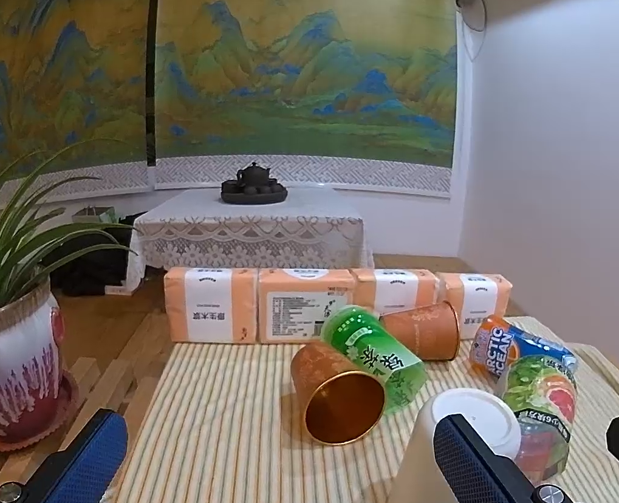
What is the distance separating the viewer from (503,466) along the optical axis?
0.072 meters

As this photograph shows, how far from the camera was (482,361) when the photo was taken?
1.291 feet

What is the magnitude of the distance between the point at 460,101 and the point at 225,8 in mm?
1246

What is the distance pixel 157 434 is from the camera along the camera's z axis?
28.5 centimetres

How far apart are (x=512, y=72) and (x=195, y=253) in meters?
1.522

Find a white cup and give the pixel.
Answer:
[434,475]

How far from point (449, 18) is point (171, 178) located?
65.42 inches

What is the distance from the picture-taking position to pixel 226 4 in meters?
1.497

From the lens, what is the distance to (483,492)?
6.9cm

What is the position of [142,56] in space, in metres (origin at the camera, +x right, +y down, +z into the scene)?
(-0.779, -0.981, 1.518)

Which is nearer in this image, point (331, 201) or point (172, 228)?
point (172, 228)

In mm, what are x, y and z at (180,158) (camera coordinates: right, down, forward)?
(-617, -464, 1707)

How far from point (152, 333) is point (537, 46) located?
1.792m

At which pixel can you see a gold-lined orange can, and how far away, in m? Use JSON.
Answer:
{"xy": [338, 396], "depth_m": 0.321}

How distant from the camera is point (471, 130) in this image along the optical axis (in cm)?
177.3

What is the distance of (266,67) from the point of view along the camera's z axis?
1.621 metres

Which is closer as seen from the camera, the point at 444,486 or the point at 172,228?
the point at 444,486

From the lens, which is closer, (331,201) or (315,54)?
(331,201)

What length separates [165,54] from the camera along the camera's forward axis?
1.540 meters

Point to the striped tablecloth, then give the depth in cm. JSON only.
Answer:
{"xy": [231, 496], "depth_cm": 23.0}

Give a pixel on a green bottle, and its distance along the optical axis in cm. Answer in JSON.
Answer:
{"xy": [371, 356], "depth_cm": 34.3}
